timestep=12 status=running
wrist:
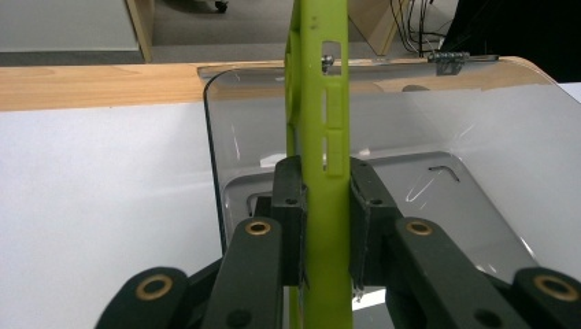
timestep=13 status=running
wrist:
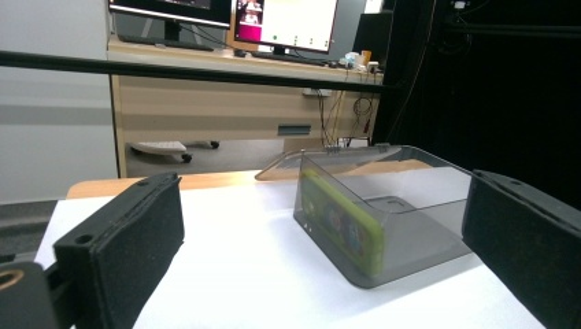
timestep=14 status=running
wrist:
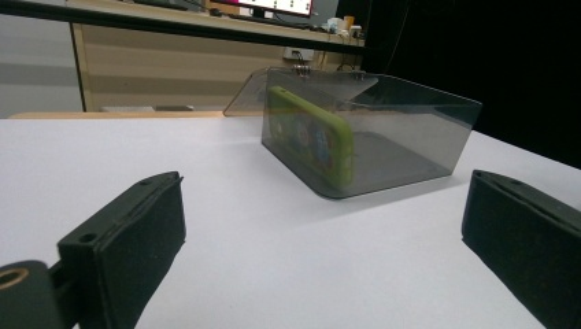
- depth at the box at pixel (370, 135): 277 mm.
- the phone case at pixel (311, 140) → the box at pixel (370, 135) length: 58 mm.
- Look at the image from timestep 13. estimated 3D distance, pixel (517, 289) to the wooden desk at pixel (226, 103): 1520 mm.
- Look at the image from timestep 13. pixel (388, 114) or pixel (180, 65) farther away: Pixel (388, 114).
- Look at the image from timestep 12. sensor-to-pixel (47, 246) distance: 188 mm.
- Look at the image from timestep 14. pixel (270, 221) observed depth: 251 mm.
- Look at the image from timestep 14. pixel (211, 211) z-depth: 250 mm.
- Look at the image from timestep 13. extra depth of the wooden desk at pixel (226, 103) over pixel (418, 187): 1000 mm.
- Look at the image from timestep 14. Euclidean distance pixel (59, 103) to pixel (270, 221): 1356 mm.
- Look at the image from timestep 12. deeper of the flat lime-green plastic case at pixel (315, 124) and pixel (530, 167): Pixel (530, 167).
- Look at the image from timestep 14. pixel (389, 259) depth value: 230 mm.
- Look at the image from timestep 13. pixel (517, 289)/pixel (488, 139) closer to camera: Pixel (517, 289).
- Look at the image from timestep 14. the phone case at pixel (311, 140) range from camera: 299 mm.
